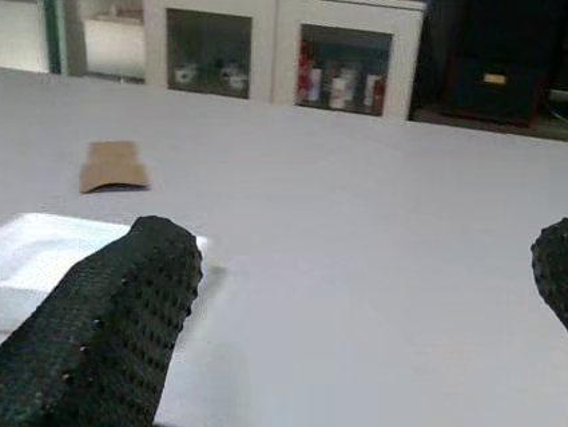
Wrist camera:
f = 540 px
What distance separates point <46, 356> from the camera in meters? 0.066 meters.
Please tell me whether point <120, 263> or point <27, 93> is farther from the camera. Point <27, 93>.
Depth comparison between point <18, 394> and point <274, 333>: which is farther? Point <274, 333>.
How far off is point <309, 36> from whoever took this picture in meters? 1.315 meters.
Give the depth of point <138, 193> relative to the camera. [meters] 0.541 meters.
